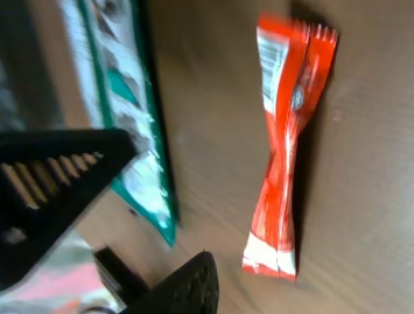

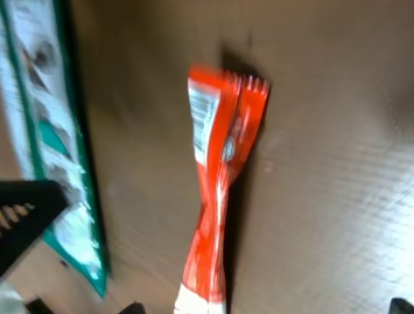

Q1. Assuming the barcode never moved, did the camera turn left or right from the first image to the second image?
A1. right

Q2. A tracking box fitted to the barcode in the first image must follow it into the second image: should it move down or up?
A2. down

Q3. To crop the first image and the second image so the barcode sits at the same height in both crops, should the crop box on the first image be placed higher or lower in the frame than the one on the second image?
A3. higher

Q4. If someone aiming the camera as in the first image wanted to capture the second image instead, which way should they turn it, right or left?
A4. right

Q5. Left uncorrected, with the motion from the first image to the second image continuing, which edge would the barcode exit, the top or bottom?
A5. bottom

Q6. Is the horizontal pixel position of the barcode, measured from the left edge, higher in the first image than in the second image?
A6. yes

